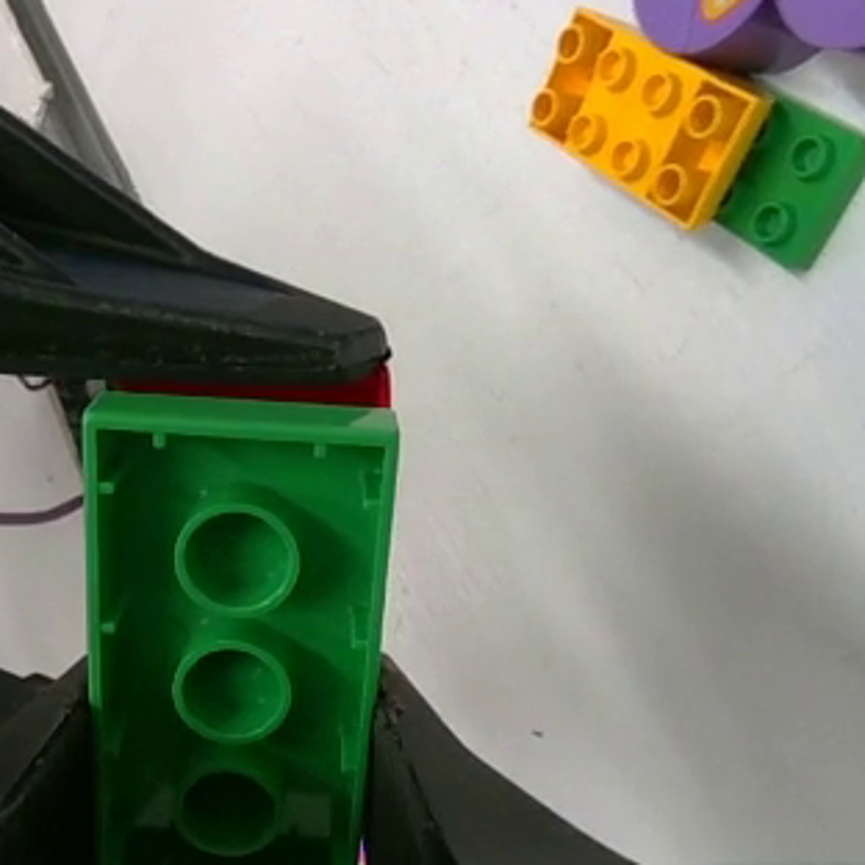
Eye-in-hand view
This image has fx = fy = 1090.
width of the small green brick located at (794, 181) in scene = 1 in
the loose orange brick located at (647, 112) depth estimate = 10 in
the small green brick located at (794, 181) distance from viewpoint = 10 in
